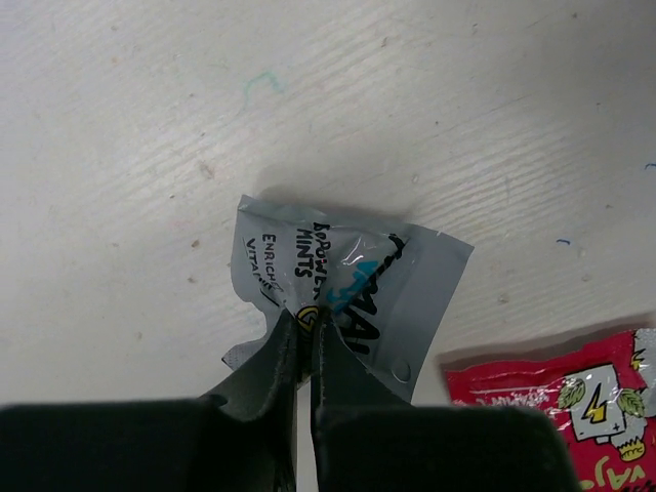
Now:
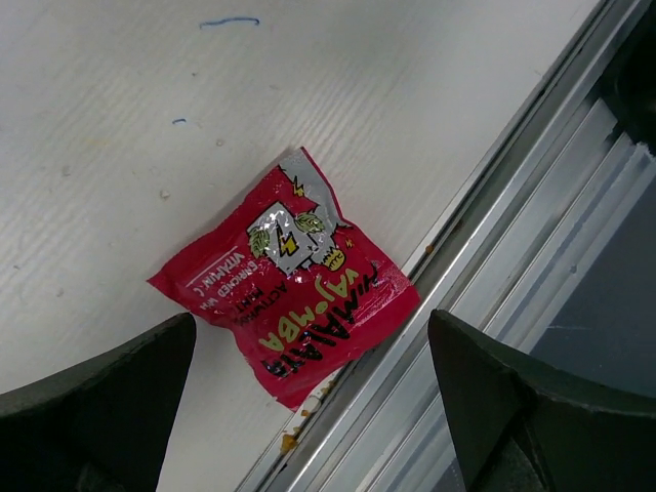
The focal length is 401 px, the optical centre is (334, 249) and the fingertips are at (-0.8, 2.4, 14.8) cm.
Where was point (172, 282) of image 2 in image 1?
[464, 382]
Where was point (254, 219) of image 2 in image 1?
[578, 370]
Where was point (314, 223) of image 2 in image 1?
[635, 405]
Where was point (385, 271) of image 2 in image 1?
out of view
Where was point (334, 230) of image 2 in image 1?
[648, 420]
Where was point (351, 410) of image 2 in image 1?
out of view
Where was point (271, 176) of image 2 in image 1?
[619, 336]
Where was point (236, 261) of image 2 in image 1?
[537, 400]
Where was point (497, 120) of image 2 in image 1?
out of view
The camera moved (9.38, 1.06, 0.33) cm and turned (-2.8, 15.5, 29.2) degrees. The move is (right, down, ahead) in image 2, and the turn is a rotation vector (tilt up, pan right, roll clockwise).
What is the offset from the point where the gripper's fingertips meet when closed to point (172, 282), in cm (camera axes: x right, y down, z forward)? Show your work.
Match in image 1: (464, 382)
Lens distortion: small
With the camera's turn undone = (464, 382) rotated by (2.8, -15.5, -29.2) degrees = (394, 305)
Disparity in x = 394 - 172 = 222 px
Pixels from centre = 394 - 334 = 60 px
Depth = (focal length × move right - pixels from centre × move ahead) / disparity = (401 × 9.38 - 60 × 0.33) / 222 = (3761.38 - 19.8) / 222 = 3741.58 / 222 = 16.9 cm
Right of the camera = (x - centre x) × depth / focal length = (172 - 334) × 16.9 / 401 = -6.8 cm
Down from the camera = (y - centre y) × depth / focal length = (282 - 249) × 16.9 / 401 = 1.4 cm
Offset = (right, down, depth) - fingertips = (-6.8, 1.4, 16.9) - (-0.8, 2.4, 14.8) = (-6.0, -1.0, 2.1) cm
Would the fingertips close on that exact spot? no
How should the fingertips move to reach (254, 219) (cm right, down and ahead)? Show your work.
Match in image 1: (578, 370)
Lens distortion: small
With the camera's turn undone = (578, 370) rotated by (2.8, -15.5, -29.2) degrees = (469, 245)
Disparity in x = 469 - 254 = 215 px
Pixels from centre = 469 - 334 = 135 px
Depth = (focal length × move right - pixels from centre × move ahead) / disparity = (401 × 9.38 - 135 × 0.33) / 215 = (3761.38 - 44.55) / 215 = 3716.83 / 215 = 17.3 cm
Right of the camera = (x - centre x) × depth / focal length = (254 - 334) × 17.3 / 401 = -3.5 cm
Down from the camera = (y - centre y) × depth / focal length = (219 - 249) × 17.3 / 401 = -1.3 cm
Offset = (right, down, depth) - fingertips = (-3.5, -1.3, 17.3) - (-0.8, 2.4, 14.8) = (-2.7, -3.7, 2.5) cm
Would the fingertips close on that exact spot? no
